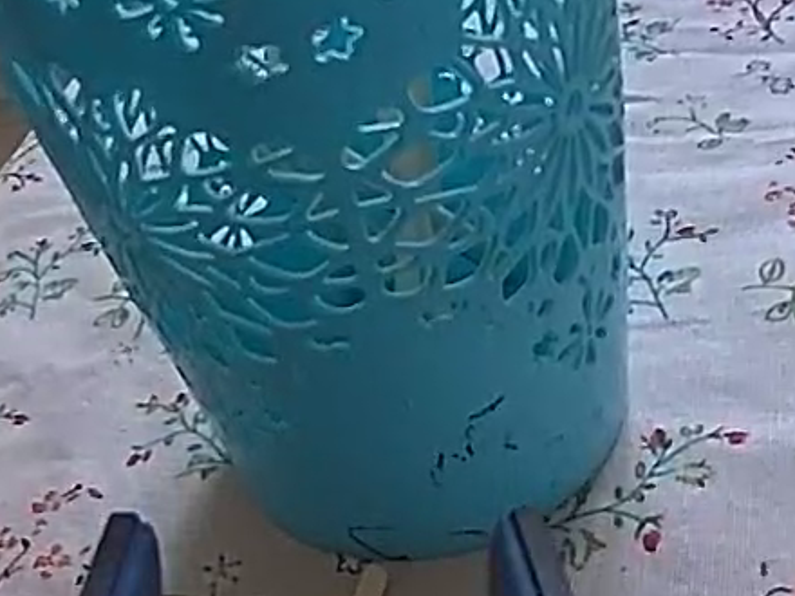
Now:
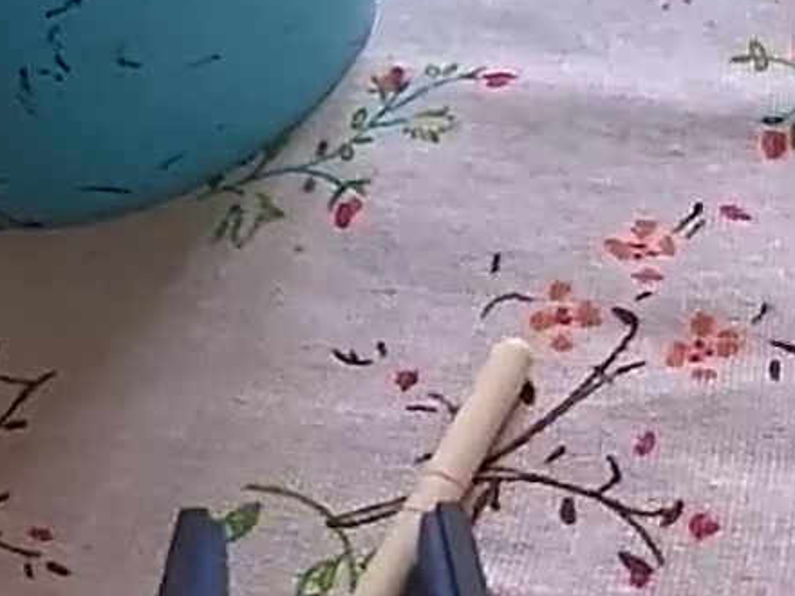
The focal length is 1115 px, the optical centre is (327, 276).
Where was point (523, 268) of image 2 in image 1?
[782, 570]
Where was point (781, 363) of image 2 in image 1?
out of view
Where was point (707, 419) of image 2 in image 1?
out of view
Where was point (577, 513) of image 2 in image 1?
out of view
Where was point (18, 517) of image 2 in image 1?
out of view
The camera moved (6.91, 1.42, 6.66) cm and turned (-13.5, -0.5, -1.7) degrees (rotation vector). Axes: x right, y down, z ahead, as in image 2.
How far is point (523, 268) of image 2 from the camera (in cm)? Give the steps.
Same point in image 1: (782, 570)
Lens distortion: too large to triangulate
Depth by eye ≈ 15.6 cm
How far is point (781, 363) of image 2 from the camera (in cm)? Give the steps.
Same point in image 1: out of view, so can't triangulate
Depth by eye ≈ 13.4 cm
